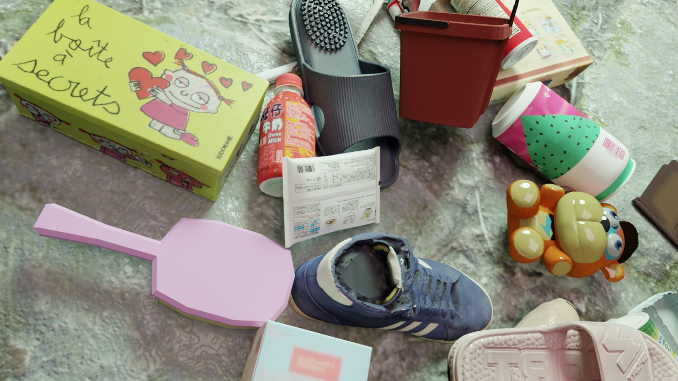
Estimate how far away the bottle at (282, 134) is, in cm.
53.3
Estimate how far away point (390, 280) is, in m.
0.426
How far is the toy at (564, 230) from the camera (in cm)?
57.7
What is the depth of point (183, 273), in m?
0.429
